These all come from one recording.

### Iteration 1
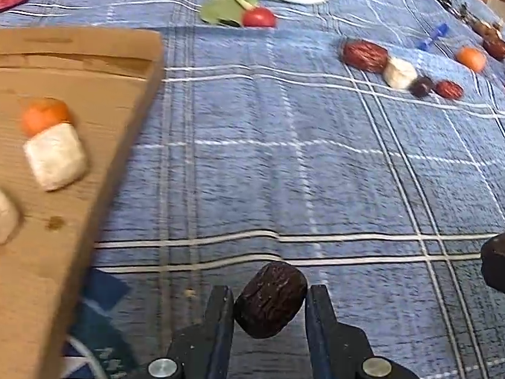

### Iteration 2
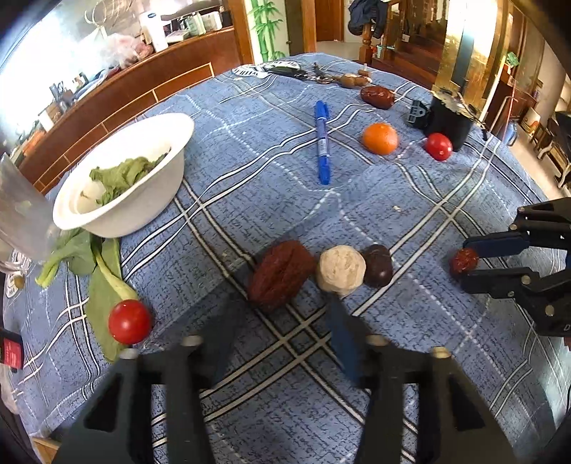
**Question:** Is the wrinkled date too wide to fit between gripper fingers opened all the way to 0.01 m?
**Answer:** Yep

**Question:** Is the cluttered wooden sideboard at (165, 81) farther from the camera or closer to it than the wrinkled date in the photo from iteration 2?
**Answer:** farther

